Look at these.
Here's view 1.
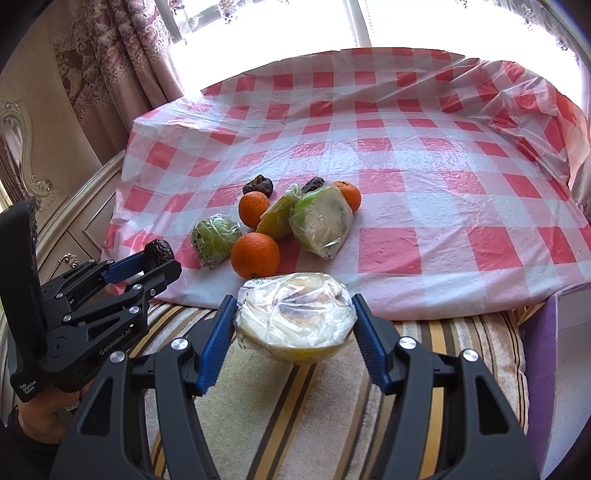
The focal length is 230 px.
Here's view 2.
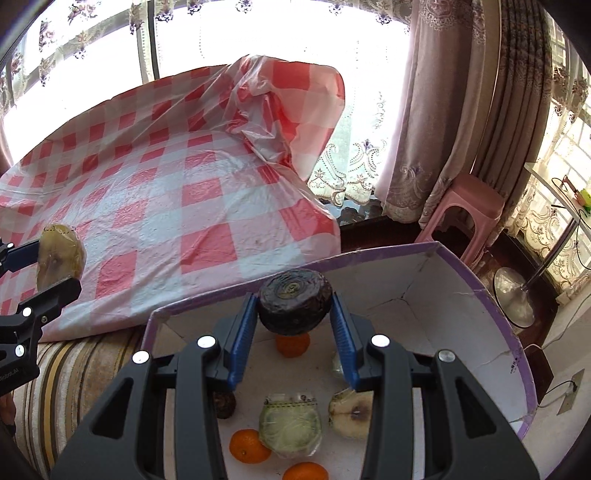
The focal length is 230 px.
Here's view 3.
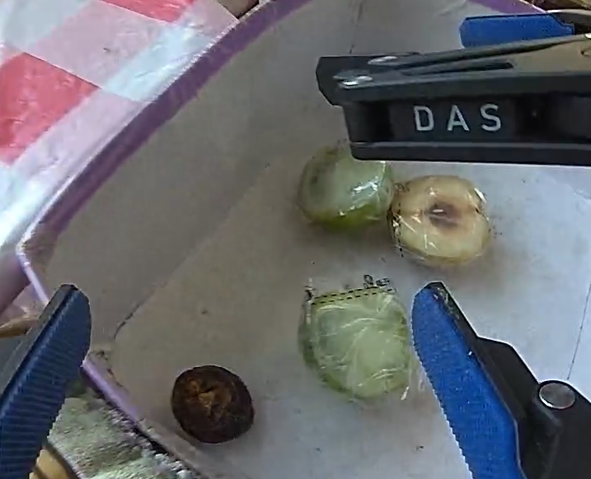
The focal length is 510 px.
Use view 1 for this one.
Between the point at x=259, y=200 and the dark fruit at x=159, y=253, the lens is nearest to the dark fruit at x=159, y=253.
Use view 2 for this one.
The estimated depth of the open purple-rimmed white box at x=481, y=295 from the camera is 17.2cm.
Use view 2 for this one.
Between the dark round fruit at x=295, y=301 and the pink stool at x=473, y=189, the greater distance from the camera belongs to the pink stool.
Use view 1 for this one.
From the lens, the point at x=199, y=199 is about 35.7cm away.
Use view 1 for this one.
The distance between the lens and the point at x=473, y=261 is 15.5cm.
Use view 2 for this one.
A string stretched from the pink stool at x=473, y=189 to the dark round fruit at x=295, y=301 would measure 103.2cm.
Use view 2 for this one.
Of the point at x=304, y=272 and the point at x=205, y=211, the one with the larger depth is the point at x=205, y=211.
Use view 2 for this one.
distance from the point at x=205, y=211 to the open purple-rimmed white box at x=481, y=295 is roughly 32.0cm
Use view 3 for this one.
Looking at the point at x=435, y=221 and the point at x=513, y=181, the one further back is the point at x=513, y=181.
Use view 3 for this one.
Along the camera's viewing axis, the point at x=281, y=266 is 29.3cm out.
